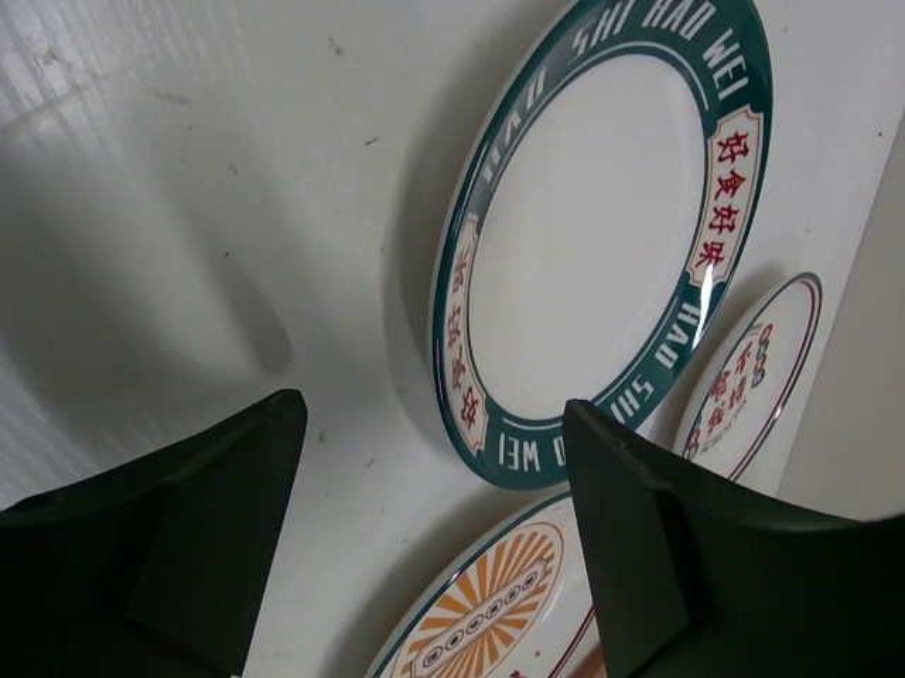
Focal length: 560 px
Q1. Estimate the distance between the fingertips and the plate at (601, 212).
A1. 11.8 centimeters.

